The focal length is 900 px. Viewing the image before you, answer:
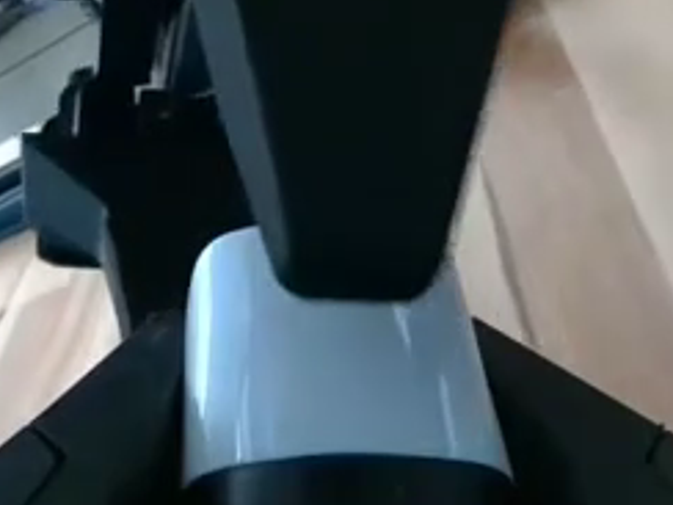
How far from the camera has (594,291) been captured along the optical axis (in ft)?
0.890

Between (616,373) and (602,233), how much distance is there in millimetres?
58

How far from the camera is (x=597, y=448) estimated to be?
0.246ft

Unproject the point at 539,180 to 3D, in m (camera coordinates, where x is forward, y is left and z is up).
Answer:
(0.325, -0.071, 0.026)

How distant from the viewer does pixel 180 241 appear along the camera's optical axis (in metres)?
0.137

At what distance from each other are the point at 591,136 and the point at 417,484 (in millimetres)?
279

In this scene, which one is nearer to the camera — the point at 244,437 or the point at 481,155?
the point at 244,437

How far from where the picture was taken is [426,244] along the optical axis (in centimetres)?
6.4

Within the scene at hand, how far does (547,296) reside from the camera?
280 millimetres

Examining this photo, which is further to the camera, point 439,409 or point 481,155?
point 481,155

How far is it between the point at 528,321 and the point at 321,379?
209 mm

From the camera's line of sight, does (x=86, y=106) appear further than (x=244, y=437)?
Yes

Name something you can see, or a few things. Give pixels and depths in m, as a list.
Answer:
- white adapter (337, 390): 0.074 m

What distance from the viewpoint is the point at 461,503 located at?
0.070 metres

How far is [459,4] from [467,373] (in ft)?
0.103

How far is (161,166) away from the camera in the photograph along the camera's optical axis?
0.147 m

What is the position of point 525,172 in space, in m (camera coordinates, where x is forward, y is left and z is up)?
(0.331, -0.067, 0.029)

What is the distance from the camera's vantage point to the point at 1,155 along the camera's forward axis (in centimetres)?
64.9
